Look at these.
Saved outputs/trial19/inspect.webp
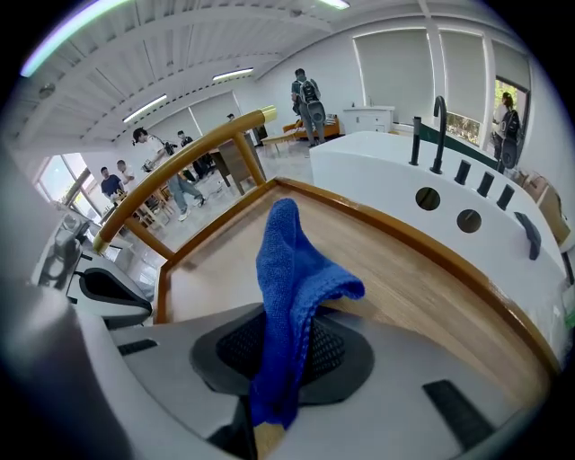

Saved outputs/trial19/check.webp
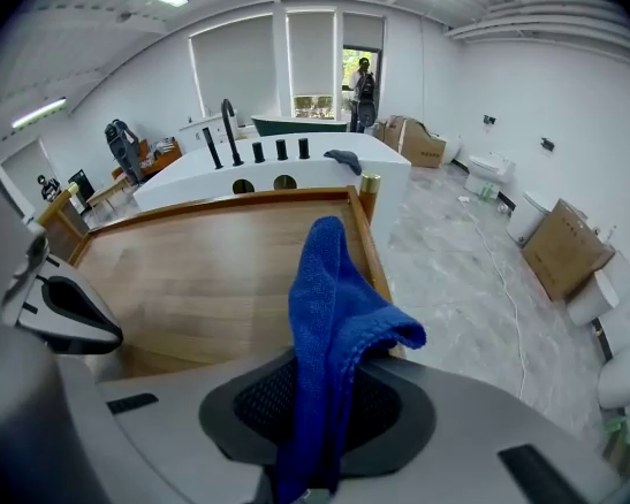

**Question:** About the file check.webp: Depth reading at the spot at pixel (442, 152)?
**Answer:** ~222.9 cm.

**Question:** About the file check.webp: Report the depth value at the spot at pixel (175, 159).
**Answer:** ~283.7 cm.

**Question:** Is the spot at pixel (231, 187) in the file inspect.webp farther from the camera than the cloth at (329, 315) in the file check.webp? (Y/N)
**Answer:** Y.

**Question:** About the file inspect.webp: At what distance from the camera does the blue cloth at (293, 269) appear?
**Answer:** ~10.0 cm.

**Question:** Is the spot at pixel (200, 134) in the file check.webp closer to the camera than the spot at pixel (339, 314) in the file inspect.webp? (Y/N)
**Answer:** N.

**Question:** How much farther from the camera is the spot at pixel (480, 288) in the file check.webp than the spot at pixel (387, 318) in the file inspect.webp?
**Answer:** 78.5 cm.

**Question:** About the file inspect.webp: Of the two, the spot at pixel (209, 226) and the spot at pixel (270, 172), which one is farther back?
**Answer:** The spot at pixel (270, 172).

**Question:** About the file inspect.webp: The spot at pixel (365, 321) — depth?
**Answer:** ~6.8 cm.

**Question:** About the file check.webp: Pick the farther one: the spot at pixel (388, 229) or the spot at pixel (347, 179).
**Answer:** The spot at pixel (388, 229).

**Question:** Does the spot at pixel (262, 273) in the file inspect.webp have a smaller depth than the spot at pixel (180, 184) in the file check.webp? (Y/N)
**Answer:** Y.

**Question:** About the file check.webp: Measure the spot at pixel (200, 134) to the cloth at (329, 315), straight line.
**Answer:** ~390.3 cm.

